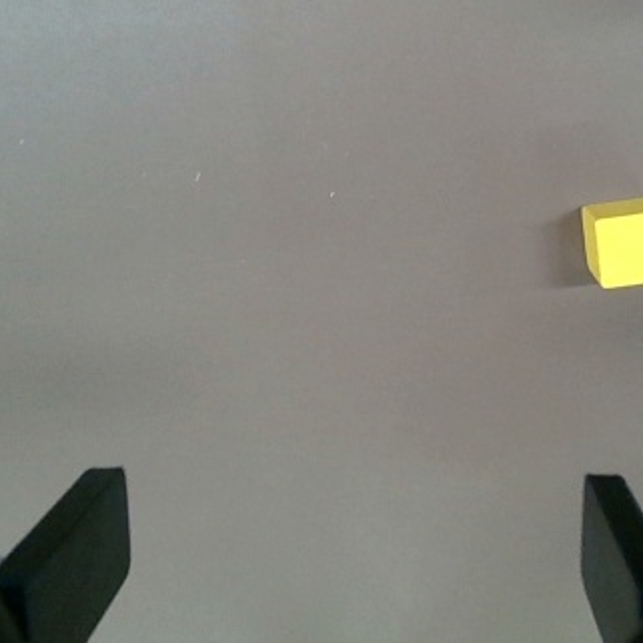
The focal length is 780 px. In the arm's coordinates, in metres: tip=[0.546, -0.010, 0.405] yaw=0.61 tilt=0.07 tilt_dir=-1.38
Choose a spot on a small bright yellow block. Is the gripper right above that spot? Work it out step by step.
Small bright yellow block: at (623, 233)
Going straight down, the gripper lands at: (408, 194)
Error right in the picture ≈ 0.147 m
Error up in the picture ≈ -0.021 m
Picture right, in the arm's axes = (cos(yaw), sin(yaw)) = (cos(0.61), sin(0.61)) = (0.820, 0.573)
Picture up, in the arm's axes = (-sin(yaw), cos(yaw)) = (-0.573, 0.820)
Move = error right * picture right + error up * picture up = 0.147 * (0.820, 0.573) + (-0.021) * (-0.573, 0.820) = (0.133, 0.067) m
Target = tip + move = (0.546, -0.010) + (0.133, 0.067) = (0.679, 0.057) m
Length of the move = sqrt(0.133^2 + 0.067^2) = 0.149 m
Lined up (within 0.02 m)? 0.149 >= 0.02, so no
